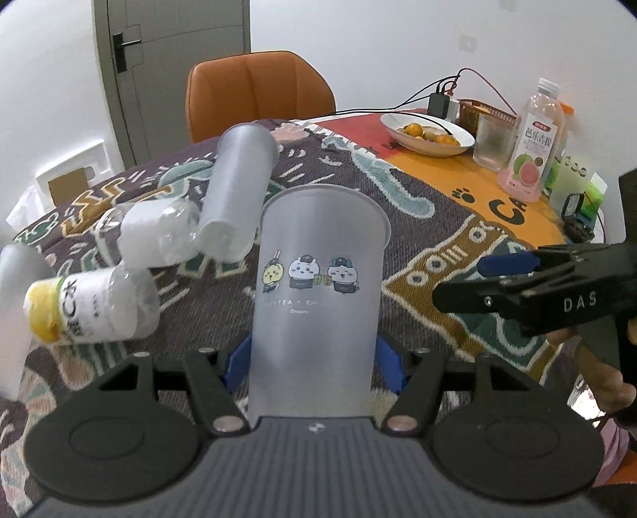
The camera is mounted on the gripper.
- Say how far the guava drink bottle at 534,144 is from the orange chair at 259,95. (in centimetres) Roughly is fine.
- 72 centimetres
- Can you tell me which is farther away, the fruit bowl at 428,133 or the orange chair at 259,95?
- the orange chair
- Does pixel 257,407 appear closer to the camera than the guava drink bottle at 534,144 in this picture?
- yes
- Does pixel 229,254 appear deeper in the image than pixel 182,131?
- no
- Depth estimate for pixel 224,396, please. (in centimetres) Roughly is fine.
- 7 centimetres
